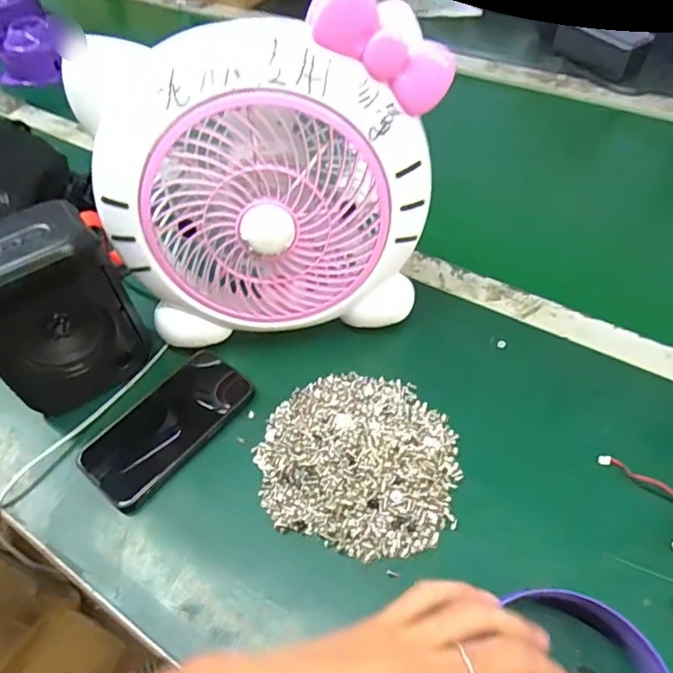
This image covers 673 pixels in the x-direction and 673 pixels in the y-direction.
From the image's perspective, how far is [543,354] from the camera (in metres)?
0.48

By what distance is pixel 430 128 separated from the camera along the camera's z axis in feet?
3.61

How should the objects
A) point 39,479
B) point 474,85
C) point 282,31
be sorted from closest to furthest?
point 282,31 → point 39,479 → point 474,85

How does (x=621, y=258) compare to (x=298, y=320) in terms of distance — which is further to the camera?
(x=621, y=258)

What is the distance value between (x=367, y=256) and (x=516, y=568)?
26.1 cm

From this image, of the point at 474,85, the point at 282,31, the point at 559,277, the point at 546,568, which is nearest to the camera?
the point at 282,31

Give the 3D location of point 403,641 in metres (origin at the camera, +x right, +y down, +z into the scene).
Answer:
(0.032, 0.148, 0.251)

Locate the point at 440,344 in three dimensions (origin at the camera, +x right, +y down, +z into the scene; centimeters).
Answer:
(9.7, 0.8, 49.9)

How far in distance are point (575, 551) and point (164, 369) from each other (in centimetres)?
37.1

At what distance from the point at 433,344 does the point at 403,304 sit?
0.156ft

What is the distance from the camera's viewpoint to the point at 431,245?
1.23m

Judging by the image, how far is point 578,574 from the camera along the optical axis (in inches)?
14.50

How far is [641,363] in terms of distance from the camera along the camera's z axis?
46.2 centimetres

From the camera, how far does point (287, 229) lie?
0.40 m

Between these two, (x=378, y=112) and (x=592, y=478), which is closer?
(x=378, y=112)

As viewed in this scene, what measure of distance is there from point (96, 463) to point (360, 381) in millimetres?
233

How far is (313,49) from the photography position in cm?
34.6

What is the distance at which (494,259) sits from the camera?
1224 mm

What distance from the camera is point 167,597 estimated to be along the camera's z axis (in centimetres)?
36.8

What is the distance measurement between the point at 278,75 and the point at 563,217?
924mm

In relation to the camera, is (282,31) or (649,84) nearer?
(282,31)

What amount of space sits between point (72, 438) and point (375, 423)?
0.857ft

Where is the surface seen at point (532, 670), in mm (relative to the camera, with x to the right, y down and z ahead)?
(91, 155, 241)
